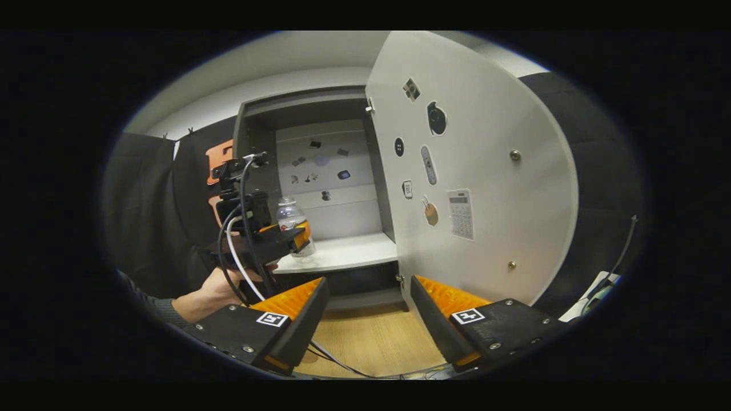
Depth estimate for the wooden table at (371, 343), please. 421 mm
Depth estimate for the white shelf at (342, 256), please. 537 mm
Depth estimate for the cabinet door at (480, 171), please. 116 mm
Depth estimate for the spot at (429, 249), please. 252 mm
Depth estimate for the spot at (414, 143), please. 218 mm
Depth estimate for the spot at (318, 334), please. 475 mm
